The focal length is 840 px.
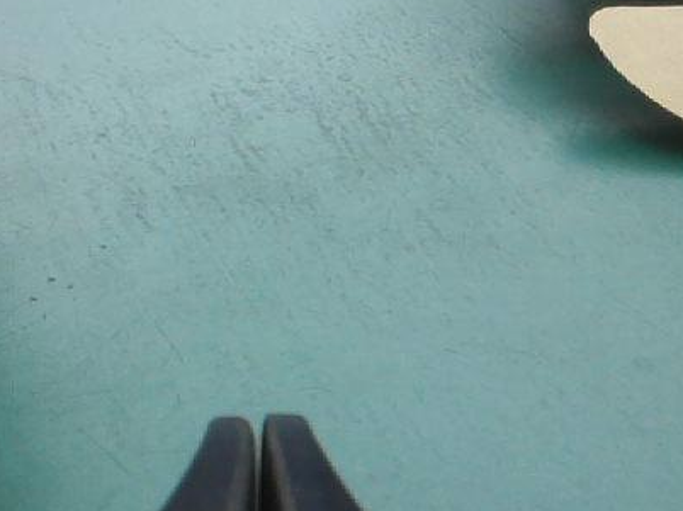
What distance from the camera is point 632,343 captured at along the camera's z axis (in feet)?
1.199

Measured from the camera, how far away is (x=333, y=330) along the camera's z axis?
1.190 ft

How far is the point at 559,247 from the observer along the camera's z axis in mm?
409

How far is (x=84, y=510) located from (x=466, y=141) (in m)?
0.283

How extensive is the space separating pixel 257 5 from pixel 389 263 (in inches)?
10.65

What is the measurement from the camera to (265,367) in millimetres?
345

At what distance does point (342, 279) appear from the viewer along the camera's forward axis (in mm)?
386

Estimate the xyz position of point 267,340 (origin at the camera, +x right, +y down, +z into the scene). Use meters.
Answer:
(-0.031, 0.036, 0.356)

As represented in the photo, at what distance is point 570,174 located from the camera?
1.477 feet

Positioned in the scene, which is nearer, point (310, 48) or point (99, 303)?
point (99, 303)

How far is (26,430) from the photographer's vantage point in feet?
1.040

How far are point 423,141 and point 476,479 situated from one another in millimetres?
212

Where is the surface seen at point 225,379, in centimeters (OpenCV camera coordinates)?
(-4.7, 5.1, 34.0)

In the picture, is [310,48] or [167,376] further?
[310,48]

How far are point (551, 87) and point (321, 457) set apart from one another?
0.446m

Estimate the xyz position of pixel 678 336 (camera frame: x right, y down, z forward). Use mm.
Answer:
(140, 34, 370)

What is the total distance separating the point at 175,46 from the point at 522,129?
0.225 m

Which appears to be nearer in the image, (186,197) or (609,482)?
(609,482)

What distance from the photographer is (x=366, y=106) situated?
1.620 feet

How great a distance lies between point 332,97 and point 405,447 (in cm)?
24.5

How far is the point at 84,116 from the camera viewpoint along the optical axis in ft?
1.565
